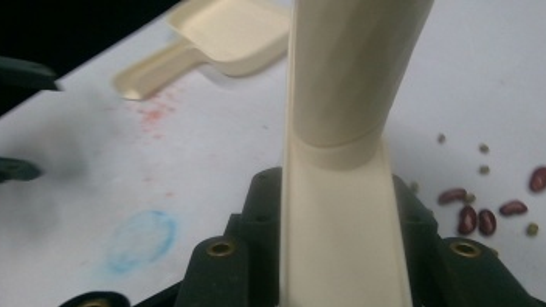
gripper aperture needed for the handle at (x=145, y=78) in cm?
around 3.1 centimeters
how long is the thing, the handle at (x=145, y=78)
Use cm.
around 8.5 centimeters
